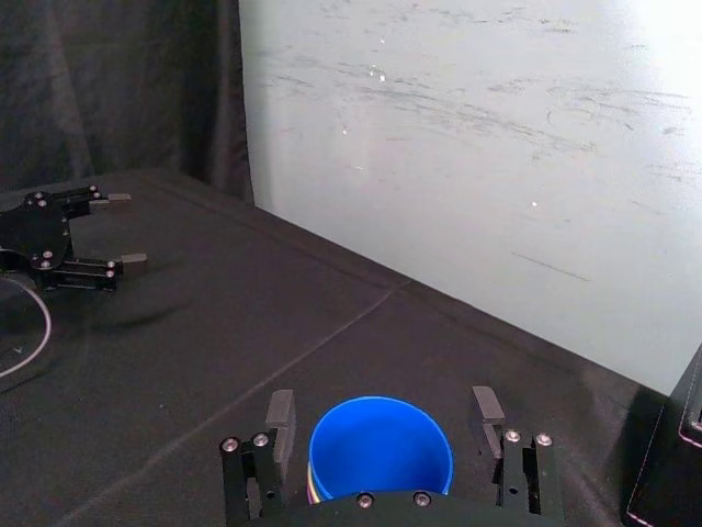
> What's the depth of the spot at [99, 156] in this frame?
0.737 meters.
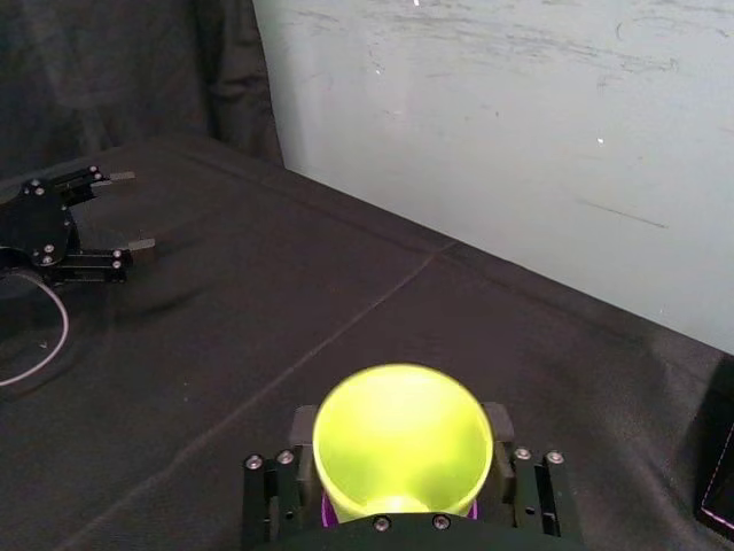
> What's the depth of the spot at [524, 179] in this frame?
0.689 meters.
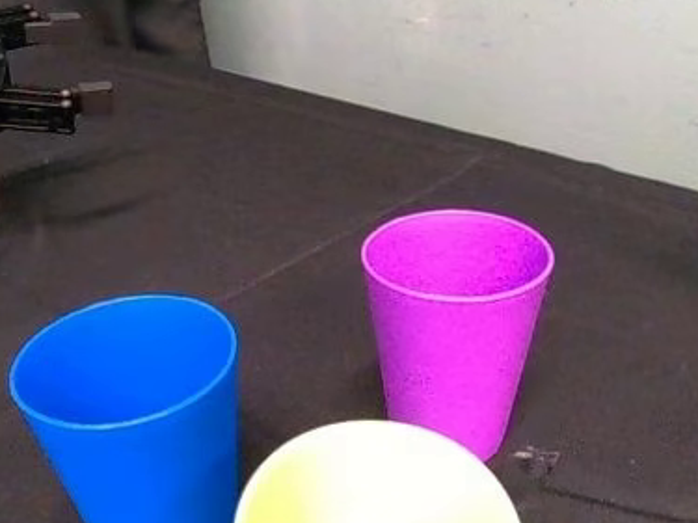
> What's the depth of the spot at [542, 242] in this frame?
0.254 meters.
